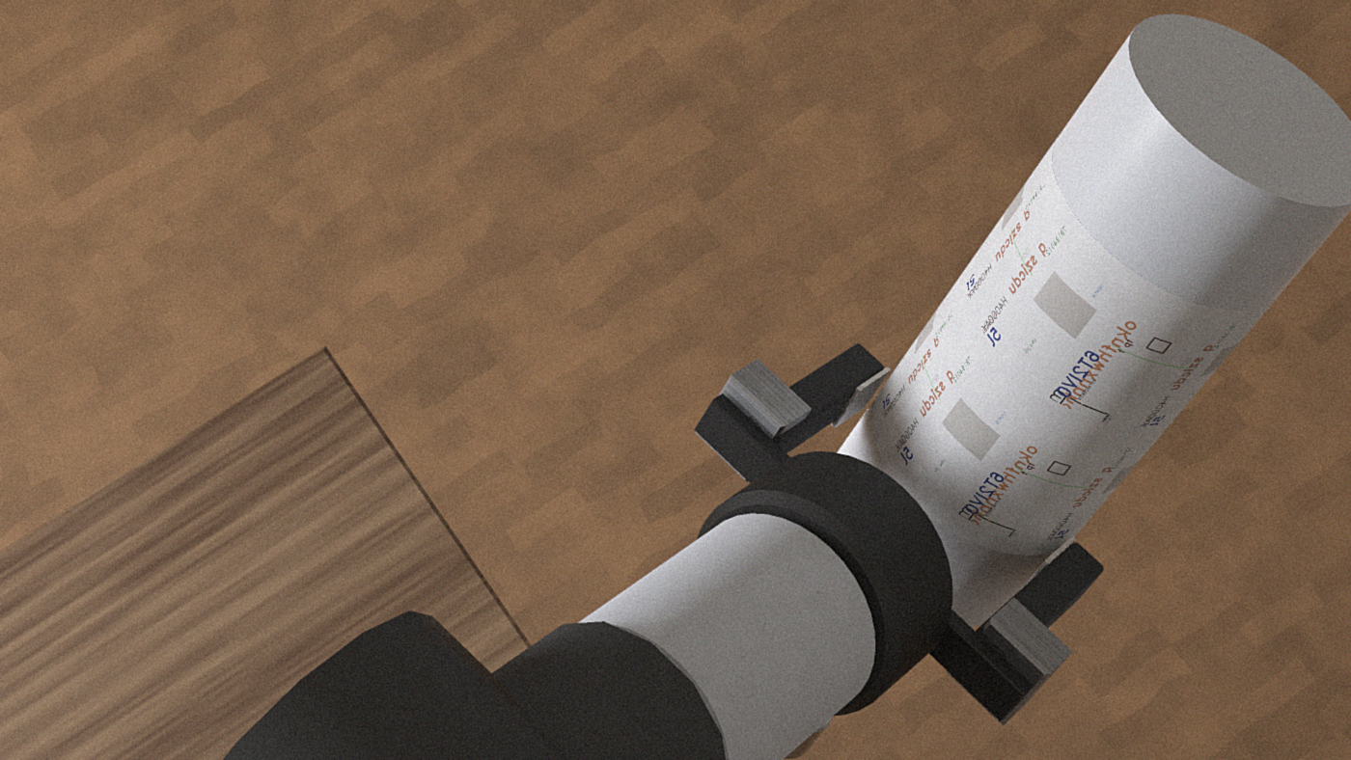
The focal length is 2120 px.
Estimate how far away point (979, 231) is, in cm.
197.8
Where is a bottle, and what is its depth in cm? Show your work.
Pixel: (1107, 297)
Edge pixels: (993, 228), (1193, 396)
Size in the image = sqrt((1193 - 993)**2 + (396 - 228)**2) = 261 px
Actual size ~ 7.4 cm
Distance = focal length * actual size / size in the image = 2120 * 7.4 / 261 = 60.1 cm
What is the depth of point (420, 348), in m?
1.942
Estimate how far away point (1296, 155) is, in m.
0.563
